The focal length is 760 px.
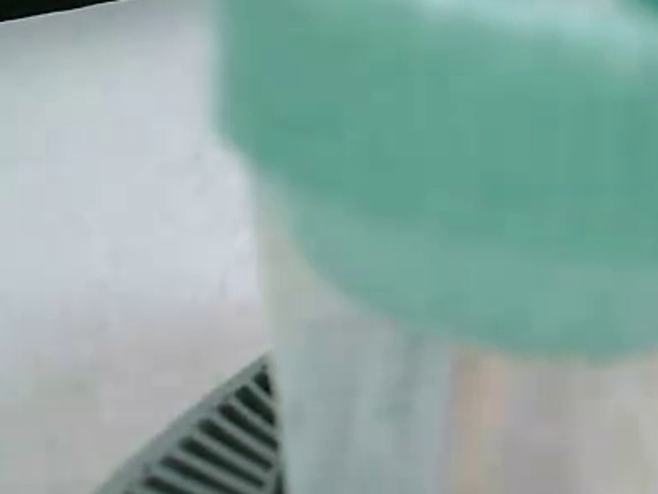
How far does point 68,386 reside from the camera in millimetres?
273

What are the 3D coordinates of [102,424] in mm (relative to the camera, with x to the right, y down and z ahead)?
(-73, 57, 262)

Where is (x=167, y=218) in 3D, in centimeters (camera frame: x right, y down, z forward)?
(-6.7, -1.2, 32.6)

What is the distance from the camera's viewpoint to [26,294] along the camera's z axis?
30.3 centimetres

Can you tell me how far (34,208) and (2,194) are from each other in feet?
0.061

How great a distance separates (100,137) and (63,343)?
0.117 m

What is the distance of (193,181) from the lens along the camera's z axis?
1.116ft

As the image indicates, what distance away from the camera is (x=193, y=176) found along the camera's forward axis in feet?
1.125

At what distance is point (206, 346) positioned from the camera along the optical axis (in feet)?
0.918

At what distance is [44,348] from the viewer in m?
0.285

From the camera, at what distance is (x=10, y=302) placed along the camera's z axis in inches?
11.85

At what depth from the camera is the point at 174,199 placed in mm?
333

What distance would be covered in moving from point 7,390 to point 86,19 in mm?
243

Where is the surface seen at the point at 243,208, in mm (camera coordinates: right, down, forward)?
(-36, -17, 326)

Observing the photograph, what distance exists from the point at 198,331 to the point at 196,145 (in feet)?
0.349

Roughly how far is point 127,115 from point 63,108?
33 mm

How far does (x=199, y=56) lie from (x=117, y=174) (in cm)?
9.6

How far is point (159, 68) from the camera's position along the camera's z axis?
0.402 meters
